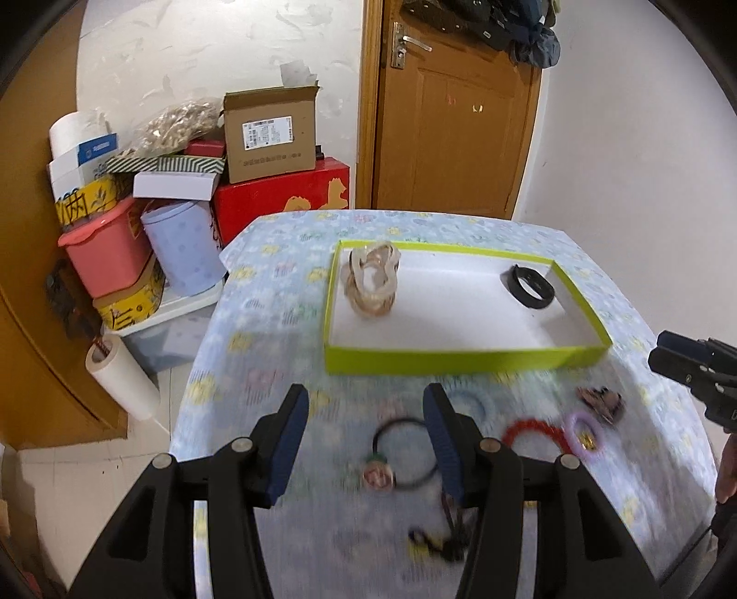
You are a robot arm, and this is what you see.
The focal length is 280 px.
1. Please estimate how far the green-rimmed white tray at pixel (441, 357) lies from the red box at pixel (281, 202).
~69.3 centimetres
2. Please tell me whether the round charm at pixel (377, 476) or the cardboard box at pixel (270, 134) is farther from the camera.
The cardboard box is further.
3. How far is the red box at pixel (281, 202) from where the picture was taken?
Depth: 72.4 centimetres.
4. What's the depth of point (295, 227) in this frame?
The camera is 39.1 centimetres from point (295, 227).
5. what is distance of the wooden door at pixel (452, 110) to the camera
It's about 82.8 centimetres away.
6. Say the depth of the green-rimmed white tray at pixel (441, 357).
Depth: 19.7 centimetres.
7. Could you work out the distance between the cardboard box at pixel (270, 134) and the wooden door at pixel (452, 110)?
My estimate is 69.4 centimetres.
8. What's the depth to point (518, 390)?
That's 20.5 centimetres.
